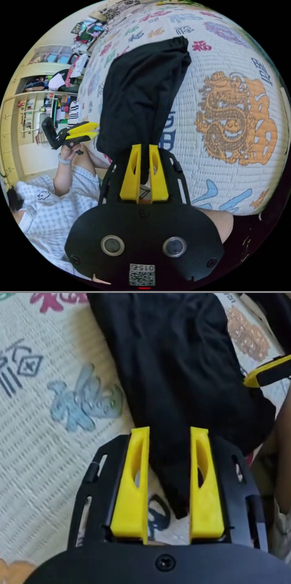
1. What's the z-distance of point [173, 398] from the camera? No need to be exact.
21 cm
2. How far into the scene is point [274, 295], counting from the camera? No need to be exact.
33 cm
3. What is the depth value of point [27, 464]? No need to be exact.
16 cm
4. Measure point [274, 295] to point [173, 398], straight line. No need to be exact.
56 cm
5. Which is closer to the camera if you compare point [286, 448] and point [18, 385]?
Point [18, 385]
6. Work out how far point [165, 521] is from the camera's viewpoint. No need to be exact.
19 cm
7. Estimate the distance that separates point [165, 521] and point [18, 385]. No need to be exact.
23 cm
